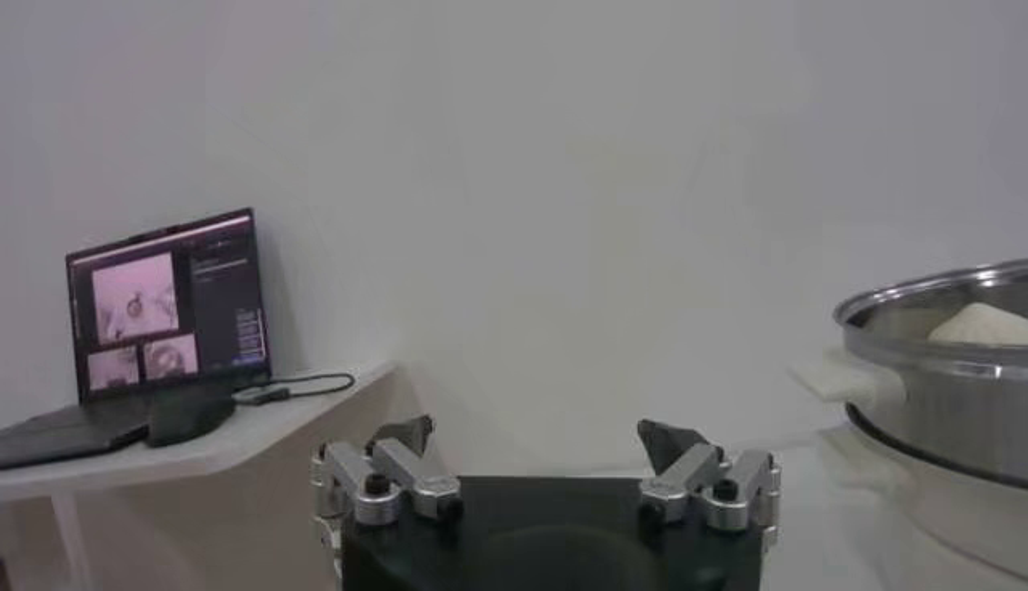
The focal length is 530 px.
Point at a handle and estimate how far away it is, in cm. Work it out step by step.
Location: (837, 376)
Edge pixels: (789, 370), (904, 384)
Size in the image = √((904 − 789)² + (384 − 370)²) = 116 px
Actual size ≈ 7.2 cm
Depth = focal length × actual size / size in the image = 530 × 7.2 / 116 = 32.9 cm
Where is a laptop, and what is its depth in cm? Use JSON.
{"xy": [169, 331], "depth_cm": 81.0}
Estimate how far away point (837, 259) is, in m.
0.635
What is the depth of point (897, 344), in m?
0.315
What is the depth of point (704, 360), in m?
0.680
